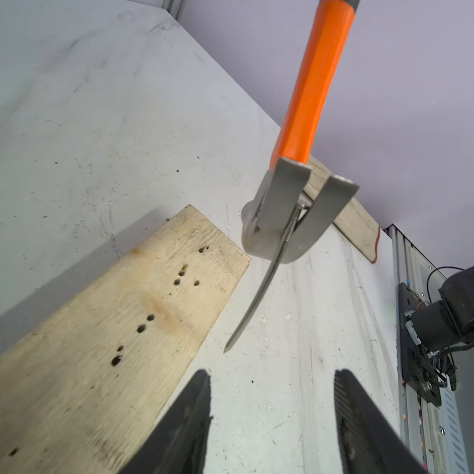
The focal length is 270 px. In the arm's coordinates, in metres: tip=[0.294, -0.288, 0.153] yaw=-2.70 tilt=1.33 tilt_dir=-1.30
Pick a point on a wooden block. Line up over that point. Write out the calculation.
Wooden block: at (60, 409)
Going straight down, the gripper lands at: (156, 451)
Offset right in the picture ~ -0.062 m
Offset up in the picture ~ 0.005 m
Picture right, in the arm's axes = (cos(yaw), sin(yaw)) = (cos(-2.70), sin(-2.70)) = (-0.904, -0.427)
Picture up, in the arm's axes = (-sin(yaw), cos(yaw)) = (0.427, -0.904)
Move = offset right * picture right + offset up * picture up = -0.062 * (-0.904, -0.427) + 0.005 * (0.427, -0.904) = (0.058, 0.022) m
Target = tip + move = (0.294, -0.288) + (0.058, 0.022) = (0.352, -0.266) m
Distance to move = sqrt(0.058**2 + 0.022**2) = 0.062 m
Already lined up (within 0.02 m)? 0.062 >= 0.02, so no
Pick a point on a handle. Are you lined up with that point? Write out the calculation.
Handle: at (334, 18)
Going straight down, the gripper lands at: (156, 451)
Offset right in the picture ~ -0.030 m, ignoring height (the point only appears right of the landing spot because of the viewpoint)
Offset up in the picture ~ 0.103 m
Picture right, in the arm's axes = (cos(yaw), sin(yaw)) = (cos(-2.70), sin(-2.70)) = (-0.904, -0.427)
Picture up, in the arm's axes = (-sin(yaw), cos(yaw)) = (0.427, -0.904)
Move = offset right * picture right + offset up * picture up = -0.030 * (-0.904, -0.427) + 0.103 * (0.427, -0.904) = (0.071, -0.080) m
Target = tip + move = (0.294, -0.288) + (0.071, -0.080) = (0.365, -0.368) m
Distance to move = sqrt(0.071**2 + (-0.080)**2) = 0.107 m
Lined up (within 0.02 m)? 0.107 >= 0.02, so no
